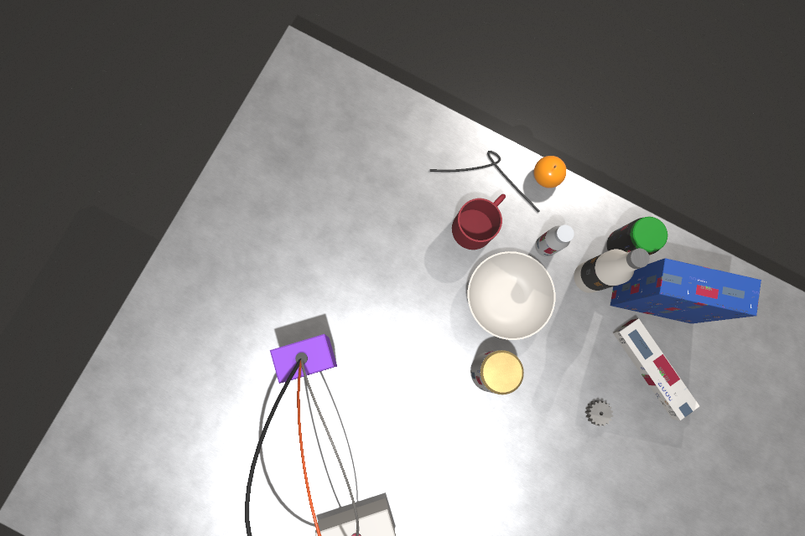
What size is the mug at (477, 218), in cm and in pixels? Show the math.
True size ≈ 9.4 cm
Edges: (474, 249), (480, 199)
Size in the image = √((480 − 474)² + (249 − 199)²) = 50 px
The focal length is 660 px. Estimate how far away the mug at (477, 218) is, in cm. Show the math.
Depth = focal length × true size / size in the image = 660 × 9.4 / 50 = 124.1 cm
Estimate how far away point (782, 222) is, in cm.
209.9
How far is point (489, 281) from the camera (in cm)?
122.7
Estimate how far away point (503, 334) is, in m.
1.187
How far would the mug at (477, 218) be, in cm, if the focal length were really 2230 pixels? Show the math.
Depth = focal length × true size / size in the image = 2230 × 9.4 / 50 = 419.2 cm
